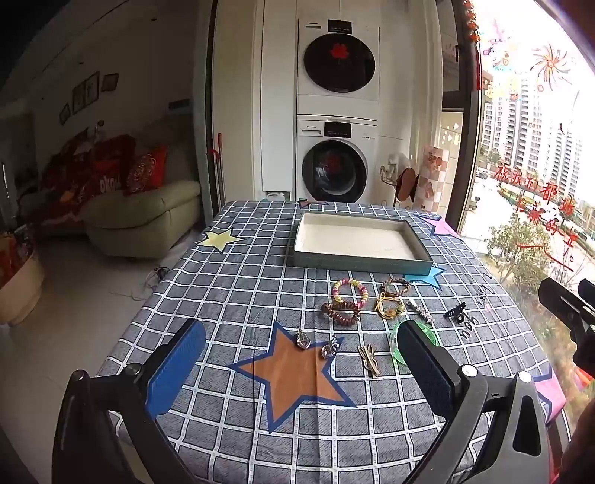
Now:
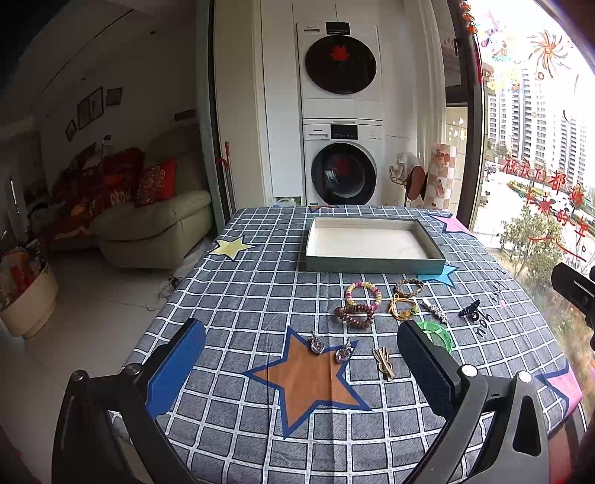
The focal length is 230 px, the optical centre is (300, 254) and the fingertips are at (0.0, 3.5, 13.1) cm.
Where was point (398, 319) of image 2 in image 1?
[384, 317]
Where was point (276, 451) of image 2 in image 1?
[262, 445]
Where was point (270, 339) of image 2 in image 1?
[256, 333]
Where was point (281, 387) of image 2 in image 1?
[267, 381]
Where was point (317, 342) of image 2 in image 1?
[303, 337]
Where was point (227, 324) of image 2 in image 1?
[214, 316]
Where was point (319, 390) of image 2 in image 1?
[305, 385]
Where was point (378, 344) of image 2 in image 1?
[363, 342]
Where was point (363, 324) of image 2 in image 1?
[349, 321]
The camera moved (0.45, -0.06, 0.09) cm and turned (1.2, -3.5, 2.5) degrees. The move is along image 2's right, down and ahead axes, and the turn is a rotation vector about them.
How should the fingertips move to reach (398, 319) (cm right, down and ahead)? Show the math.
Same point in image 1: (384, 317)
Lens distortion: small
With the camera's turn undone = (384, 317) rotated by (-1.2, 3.5, -2.5) degrees = (404, 320)
Shift in x = 404 - 398 = 6 px, too small to triangulate
Depth: about 33.1 cm
Right of the camera: about 15.7 cm
Down from the camera: about 10.2 cm
From the fingertips = (right, down, depth) - fingertips = (15.7, 10.2, 33.1) - (0.0, 3.5, 13.1) = (15.7, 6.7, 20.0) cm
Between the fingers? no
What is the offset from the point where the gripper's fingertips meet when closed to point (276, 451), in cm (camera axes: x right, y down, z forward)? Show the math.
Same point in image 1: (262, 445)
Lens distortion: too large to triangulate
Depth: about 17.7 cm
Right of the camera: about -2.5 cm
Down from the camera: about 20.9 cm
From the fingertips = (right, down, depth) - fingertips = (-2.5, 20.9, 17.7) - (0.0, 3.5, 13.1) = (-2.5, 17.4, 4.6) cm
Between the fingers? no
